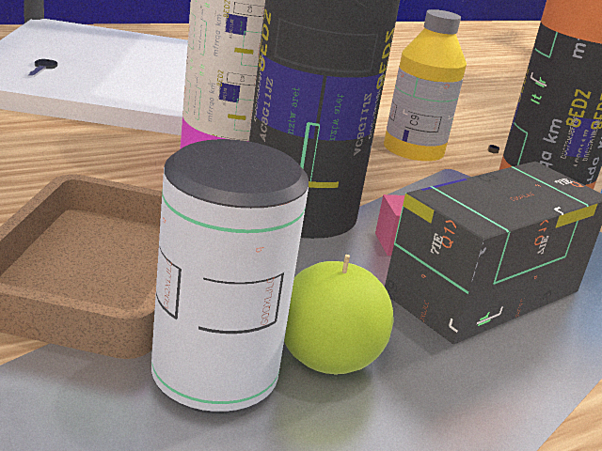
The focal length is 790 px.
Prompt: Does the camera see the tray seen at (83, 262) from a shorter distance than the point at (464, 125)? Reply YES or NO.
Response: YES

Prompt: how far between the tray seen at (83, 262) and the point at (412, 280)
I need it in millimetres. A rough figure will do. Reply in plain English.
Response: Just about 203 millimeters.

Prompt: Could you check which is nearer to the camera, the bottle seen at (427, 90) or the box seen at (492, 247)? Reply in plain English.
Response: The box is nearer.

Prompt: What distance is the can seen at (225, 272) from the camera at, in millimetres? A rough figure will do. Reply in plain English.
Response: Around 348 millimeters.

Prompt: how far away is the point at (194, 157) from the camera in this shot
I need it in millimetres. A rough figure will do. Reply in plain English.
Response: Roughly 359 millimeters.

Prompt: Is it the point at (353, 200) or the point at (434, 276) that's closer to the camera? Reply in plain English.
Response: It looks like the point at (434, 276) is nearer.

